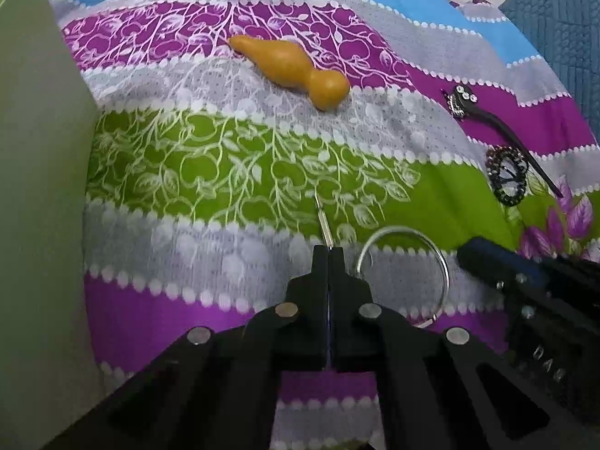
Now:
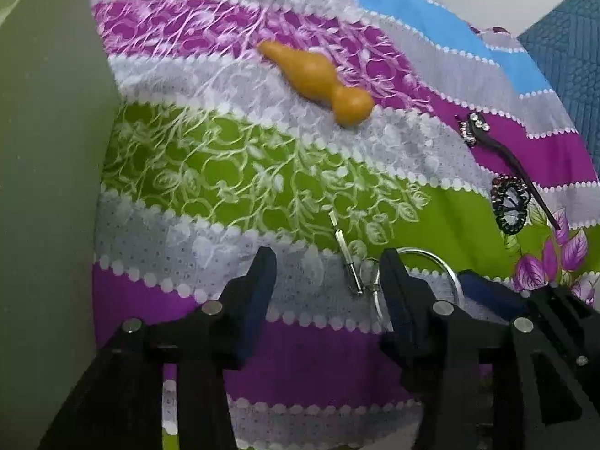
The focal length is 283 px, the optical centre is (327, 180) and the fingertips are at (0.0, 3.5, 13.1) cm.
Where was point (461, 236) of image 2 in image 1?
[457, 211]
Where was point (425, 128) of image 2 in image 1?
[407, 103]
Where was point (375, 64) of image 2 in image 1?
[349, 45]
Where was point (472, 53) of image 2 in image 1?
[452, 26]
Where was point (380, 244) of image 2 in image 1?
[369, 227]
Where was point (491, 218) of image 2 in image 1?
[489, 191]
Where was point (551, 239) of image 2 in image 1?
[554, 208]
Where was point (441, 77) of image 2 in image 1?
[423, 53]
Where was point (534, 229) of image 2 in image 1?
[536, 198]
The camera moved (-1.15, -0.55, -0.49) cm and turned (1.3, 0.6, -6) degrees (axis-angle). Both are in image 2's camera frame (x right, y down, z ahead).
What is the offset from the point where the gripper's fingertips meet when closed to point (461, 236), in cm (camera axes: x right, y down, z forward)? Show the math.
In image 1: (457, 211)
Lens distortion: too large to triangulate
Depth by eye ≈ 18.2 cm
Right of the camera ≈ 9.5 cm
Down from the camera ≈ 4.0 cm
Offset = (right, down, depth) − fingertips = (9.5, 4.0, 18.2) − (0.0, 3.5, 13.1) = (9.5, 0.5, 5.1) cm
Between the fingers? no
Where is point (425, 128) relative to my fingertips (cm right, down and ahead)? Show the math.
In image 1: (407, 103)
Lens distortion: too large to triangulate
Depth by eye ≈ 18.8 cm
Right of the camera ≈ 6.9 cm
Down from the camera ≈ -3.7 cm
Offset = (right, down, depth) − fingertips = (6.9, -3.7, 18.8) − (0.0, 3.5, 13.1) = (6.9, -7.2, 5.7) cm
Between the fingers? no
